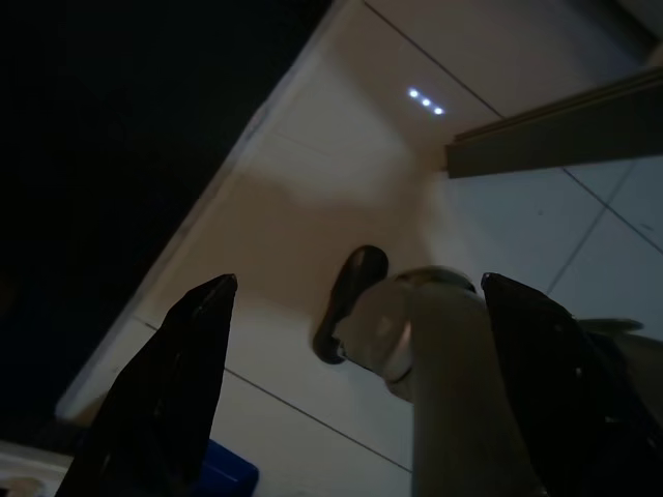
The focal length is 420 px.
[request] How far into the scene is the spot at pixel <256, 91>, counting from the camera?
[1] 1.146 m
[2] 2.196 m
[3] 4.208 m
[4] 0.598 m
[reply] 4
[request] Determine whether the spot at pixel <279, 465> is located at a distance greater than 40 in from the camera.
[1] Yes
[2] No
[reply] 2
